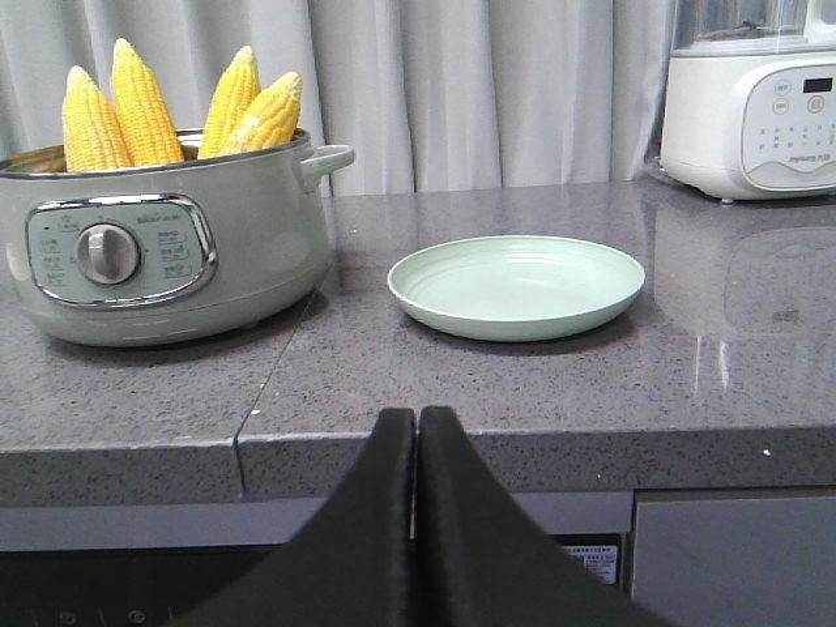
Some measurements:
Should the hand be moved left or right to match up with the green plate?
right
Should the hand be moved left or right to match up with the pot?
left
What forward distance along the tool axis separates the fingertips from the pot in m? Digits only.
0.311
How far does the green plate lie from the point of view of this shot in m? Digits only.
0.529
